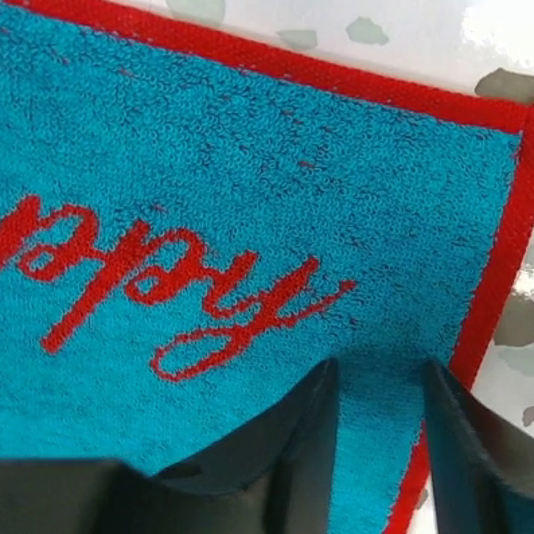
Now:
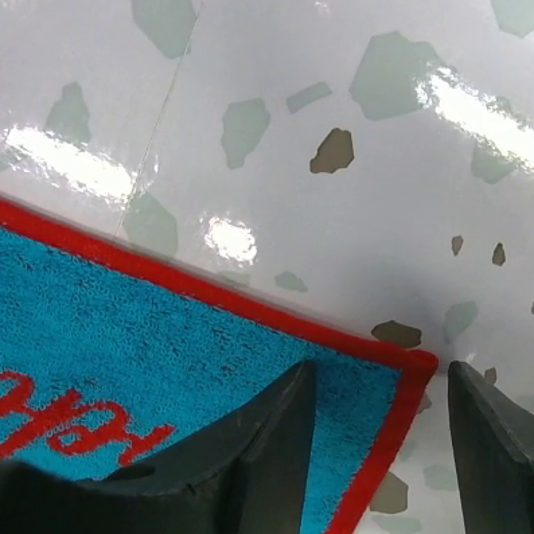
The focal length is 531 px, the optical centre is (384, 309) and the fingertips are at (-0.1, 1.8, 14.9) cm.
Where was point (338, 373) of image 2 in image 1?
[440, 151]
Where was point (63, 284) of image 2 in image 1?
[104, 75]
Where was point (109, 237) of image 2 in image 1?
[144, 3]
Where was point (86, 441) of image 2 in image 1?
[165, 286]
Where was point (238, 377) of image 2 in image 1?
[320, 174]
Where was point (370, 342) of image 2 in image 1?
[478, 100]
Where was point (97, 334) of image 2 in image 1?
[152, 139]
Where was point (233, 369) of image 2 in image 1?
[312, 163]
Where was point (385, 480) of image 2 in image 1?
[509, 302]
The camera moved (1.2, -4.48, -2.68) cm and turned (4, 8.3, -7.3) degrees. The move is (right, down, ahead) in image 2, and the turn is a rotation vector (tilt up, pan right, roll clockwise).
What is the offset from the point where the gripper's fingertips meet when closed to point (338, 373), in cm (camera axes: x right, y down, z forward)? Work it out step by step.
In image 1: (440, 151)
Lens distortion: small
Without the rotation = (440, 151) rotated by (-4, -8.3, 7.3) degrees = (380, 195)
Shift in y = 195 - 373 = -178 px
Pixels from centre = 195 - 309 = -114 px
Depth = (focal length · move down - pixels from centre · move ahead) / shift = (531 · (-4.48) - (-114) · (-2.68)) / (-178) = (-2378.88 - 305.52) / (-178) = -2684.4 / (-178) = 15.1 cm
Right of the camera = (x - centre x) · depth / focal length = (338 - 384) · 15.1 / 531 = -1.3 cm
Down from the camera = (y - centre y) · depth / focal length = (373 - 309) · 15.1 / 531 = 1.8 cm
Offset = (right, down, depth) - fingertips = (-1.3, 1.8, 15.1) - (-0.1, 1.8, 14.9) = (-1.2, 0.0, 0.2) cm
Between the fingers? yes
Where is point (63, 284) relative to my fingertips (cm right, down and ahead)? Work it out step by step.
In image 1: (104, 75)
Lens distortion: small
Without the rotation = (104, 75) rotated by (-4, -8.3, 7.3) degrees = (41, 60)
Shift in y = 60 - 284 = -224 px
Pixels from centre = 60 - 309 = -249 px
Depth = (focal length · move down - pixels from centre · move ahead) / shift = (531 · (-4.48) - (-249) · (-2.68)) / (-224) = (-2378.88 - 667.32) / (-224) = -3046.2 / (-224) = 13.6 cm
Right of the camera = (x - centre x) · depth / focal length = (63 - 384) · 13.6 / 531 = -8.2 cm
Down from the camera = (y - centre y) · depth / focal length = (284 - 309) · 13.6 / 531 = -0.6 cm
Offset = (right, down, depth) - fingertips = (-8.2, -0.6, 13.6) - (-0.1, 1.8, 14.9) = (-8.1, -2.4, -1.3) cm
Between the fingers? no
